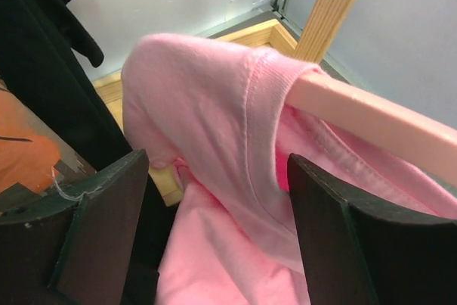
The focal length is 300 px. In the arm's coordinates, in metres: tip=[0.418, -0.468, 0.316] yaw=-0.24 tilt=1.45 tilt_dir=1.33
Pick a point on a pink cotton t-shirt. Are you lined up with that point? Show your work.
Pink cotton t-shirt: at (207, 112)
Spot straight below the gripper: (206, 237)
Gap right in the picture: about -0.005 m
Gap up in the picture: about 0.025 m
Picture right, in the arm's axes = (cos(yaw), sin(yaw)) = (cos(-0.24), sin(-0.24)) = (0.971, -0.238)
Picture up, in the arm's axes = (-sin(yaw), cos(yaw)) = (0.238, 0.971)
Move = gap right * picture right + gap up * picture up = -0.005 * (0.971, -0.238) + 0.025 * (0.238, 0.971) = (0.001, 0.025) m
Target = tip + move = (0.418, -0.468) + (0.001, 0.025) = (0.419, -0.443) m
Distance to move = sqrt(0.001^2 + 0.025^2) = 0.025 m
Lined up (within 0.02 m)? 0.025 >= 0.02, so no
